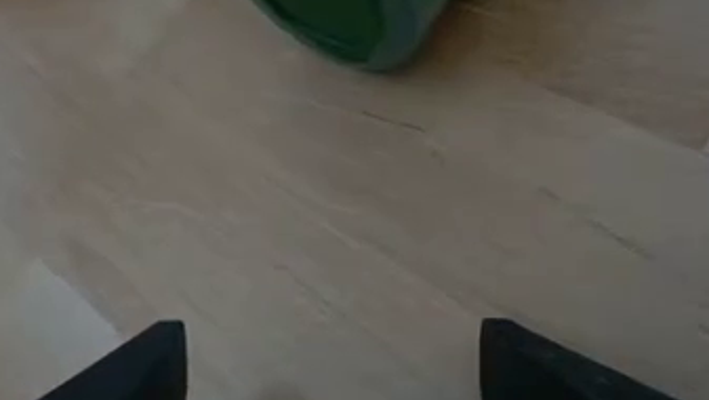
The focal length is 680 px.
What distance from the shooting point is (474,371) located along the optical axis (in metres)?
0.112

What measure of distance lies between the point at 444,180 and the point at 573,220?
0.91 inches

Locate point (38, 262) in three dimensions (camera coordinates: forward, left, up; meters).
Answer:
(0.144, 0.070, -0.014)

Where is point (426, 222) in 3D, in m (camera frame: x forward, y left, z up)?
(0.126, -0.012, -0.004)

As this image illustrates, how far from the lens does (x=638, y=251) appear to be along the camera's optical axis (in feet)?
0.377

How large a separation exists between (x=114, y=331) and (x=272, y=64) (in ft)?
0.219

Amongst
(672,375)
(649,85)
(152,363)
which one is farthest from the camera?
(649,85)

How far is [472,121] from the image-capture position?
133 millimetres

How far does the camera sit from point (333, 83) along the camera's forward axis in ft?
0.477

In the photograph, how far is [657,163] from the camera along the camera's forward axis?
0.121 meters

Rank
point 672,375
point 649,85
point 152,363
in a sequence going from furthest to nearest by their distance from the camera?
point 649,85, point 672,375, point 152,363

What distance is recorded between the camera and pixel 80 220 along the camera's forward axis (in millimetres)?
146

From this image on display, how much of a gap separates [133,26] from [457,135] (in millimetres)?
89

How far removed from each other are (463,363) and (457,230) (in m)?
0.024

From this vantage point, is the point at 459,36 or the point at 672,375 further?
the point at 459,36

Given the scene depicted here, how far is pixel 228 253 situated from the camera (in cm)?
13.3

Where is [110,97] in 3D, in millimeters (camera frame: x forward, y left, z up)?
(161, 59, 25)

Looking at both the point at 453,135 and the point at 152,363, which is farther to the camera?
the point at 453,135

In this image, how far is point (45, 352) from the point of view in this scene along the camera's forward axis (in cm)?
13.3

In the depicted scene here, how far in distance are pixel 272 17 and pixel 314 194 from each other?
1.50 inches

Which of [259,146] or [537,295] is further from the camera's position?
[259,146]

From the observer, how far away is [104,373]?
7.9 cm
